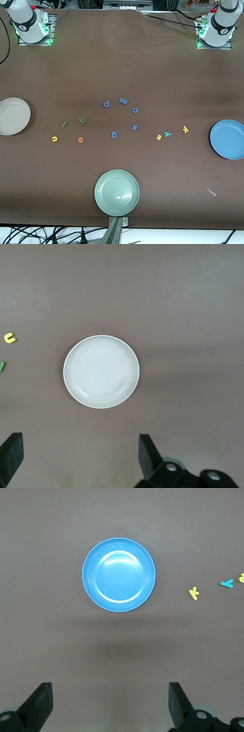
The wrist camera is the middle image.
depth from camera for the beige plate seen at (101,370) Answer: 0.529 m
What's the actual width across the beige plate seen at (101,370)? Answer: 0.198 m
